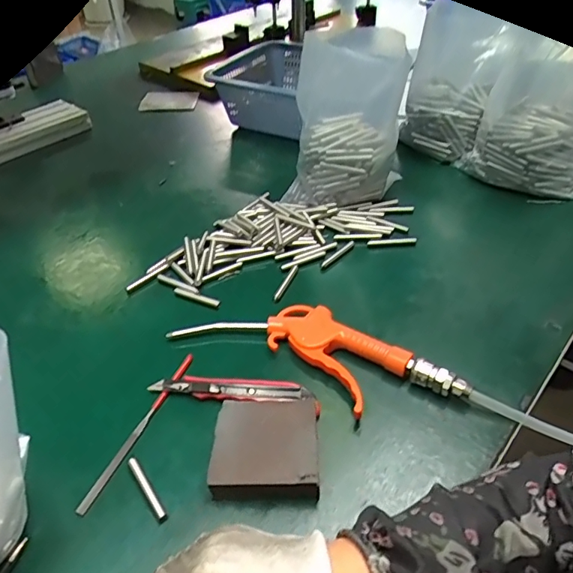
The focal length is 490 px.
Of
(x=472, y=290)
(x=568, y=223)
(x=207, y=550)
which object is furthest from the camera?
(x=568, y=223)

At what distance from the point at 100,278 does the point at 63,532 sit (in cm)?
30.3

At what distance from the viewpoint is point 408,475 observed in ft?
1.227

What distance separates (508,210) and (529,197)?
1.40 inches

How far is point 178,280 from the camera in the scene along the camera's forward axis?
559 millimetres

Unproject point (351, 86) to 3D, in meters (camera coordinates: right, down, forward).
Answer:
(0.086, -0.266, 0.646)

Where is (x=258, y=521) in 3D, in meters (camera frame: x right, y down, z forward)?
(-0.020, 0.171, 0.353)

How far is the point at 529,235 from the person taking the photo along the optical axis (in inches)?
29.11

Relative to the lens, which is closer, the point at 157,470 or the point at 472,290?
the point at 157,470

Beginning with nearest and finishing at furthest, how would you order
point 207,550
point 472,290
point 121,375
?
point 207,550 < point 121,375 < point 472,290

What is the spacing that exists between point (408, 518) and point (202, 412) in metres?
0.201

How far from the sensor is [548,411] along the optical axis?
0.914 metres

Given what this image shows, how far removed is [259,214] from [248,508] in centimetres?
39.7

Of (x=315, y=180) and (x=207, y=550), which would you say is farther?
(x=315, y=180)

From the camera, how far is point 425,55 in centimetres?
73.7

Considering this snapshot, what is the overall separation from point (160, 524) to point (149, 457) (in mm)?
55

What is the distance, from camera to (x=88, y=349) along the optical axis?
1.564ft

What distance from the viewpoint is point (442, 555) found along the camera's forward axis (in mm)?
261

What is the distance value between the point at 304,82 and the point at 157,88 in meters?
0.553

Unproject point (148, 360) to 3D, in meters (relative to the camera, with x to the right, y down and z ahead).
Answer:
(-0.134, 0.072, 0.471)

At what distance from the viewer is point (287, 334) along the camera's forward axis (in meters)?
0.470

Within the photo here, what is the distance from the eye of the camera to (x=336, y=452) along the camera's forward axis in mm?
396

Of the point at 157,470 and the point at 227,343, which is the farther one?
the point at 227,343
